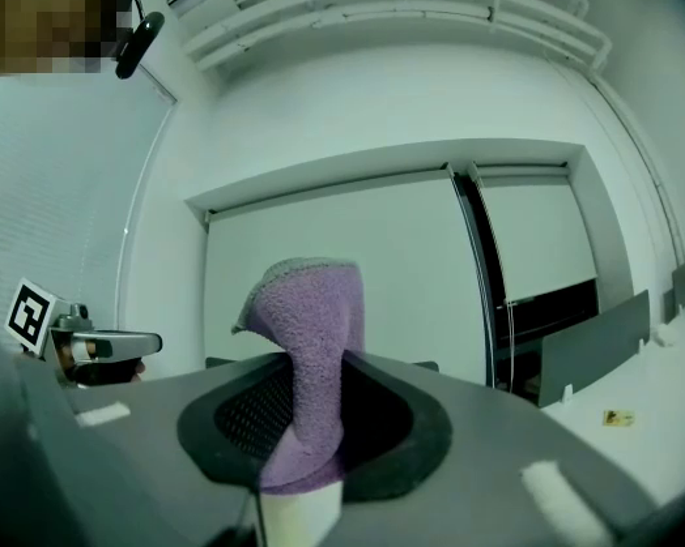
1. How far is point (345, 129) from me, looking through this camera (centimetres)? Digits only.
74.7
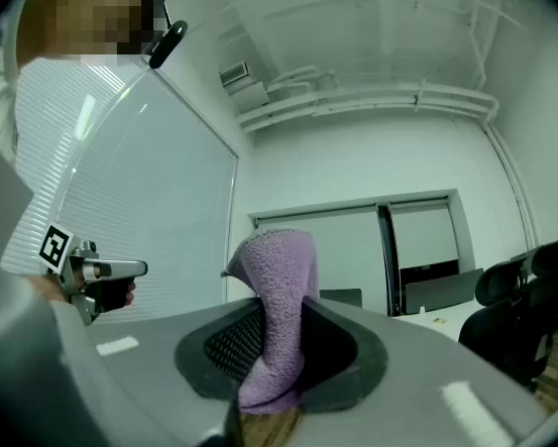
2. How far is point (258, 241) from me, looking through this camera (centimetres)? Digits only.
10.2
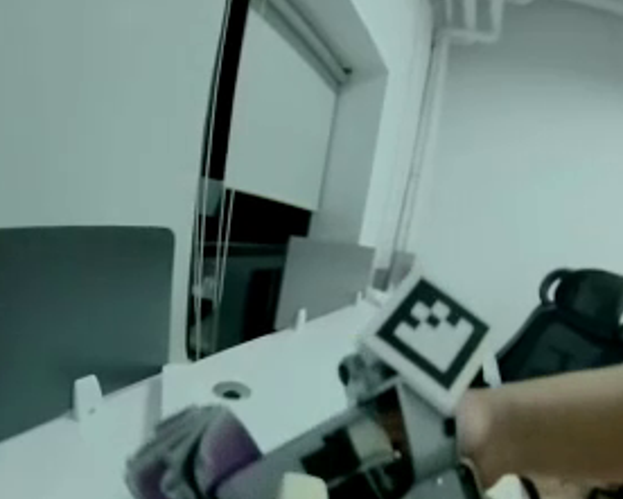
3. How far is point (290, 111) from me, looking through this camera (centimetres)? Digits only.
126.3
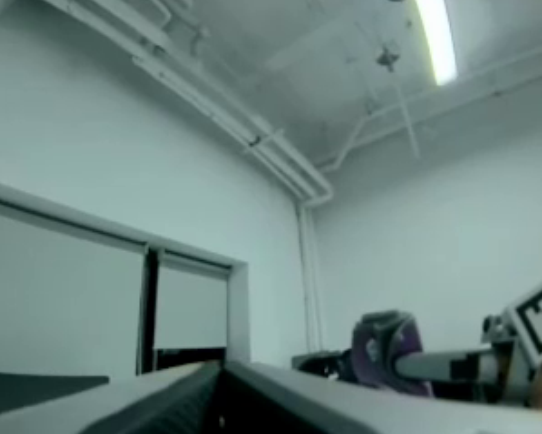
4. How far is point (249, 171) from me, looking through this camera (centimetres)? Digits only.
268.7
